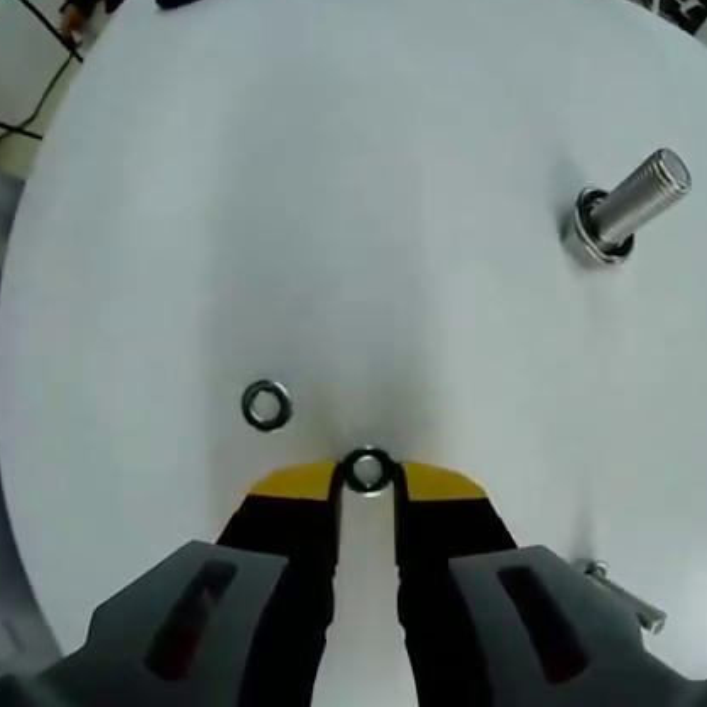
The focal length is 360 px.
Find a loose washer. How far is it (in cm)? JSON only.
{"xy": [268, 401], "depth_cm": 12.6}
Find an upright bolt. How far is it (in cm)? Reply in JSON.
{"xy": [626, 208], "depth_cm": 10.2}
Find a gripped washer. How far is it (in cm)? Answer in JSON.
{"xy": [366, 471], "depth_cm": 11.9}
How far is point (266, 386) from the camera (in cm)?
12.7
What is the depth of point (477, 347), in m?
0.130
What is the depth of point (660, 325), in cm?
13.1
